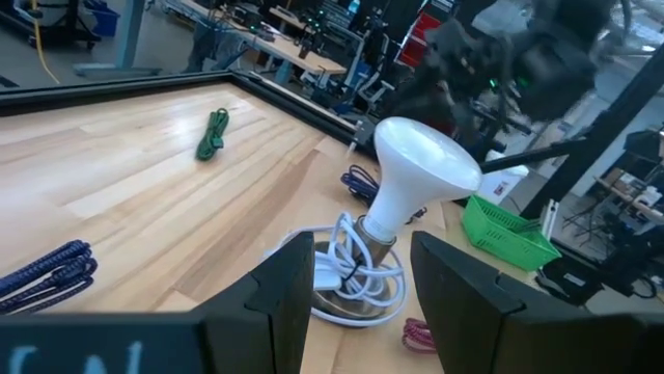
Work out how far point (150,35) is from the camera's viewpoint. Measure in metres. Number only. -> 3.58
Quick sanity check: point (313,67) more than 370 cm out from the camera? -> no
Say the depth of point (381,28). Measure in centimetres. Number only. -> 435
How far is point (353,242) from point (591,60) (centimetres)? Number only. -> 31
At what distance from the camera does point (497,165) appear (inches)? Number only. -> 29
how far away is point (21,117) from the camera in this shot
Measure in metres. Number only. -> 0.35
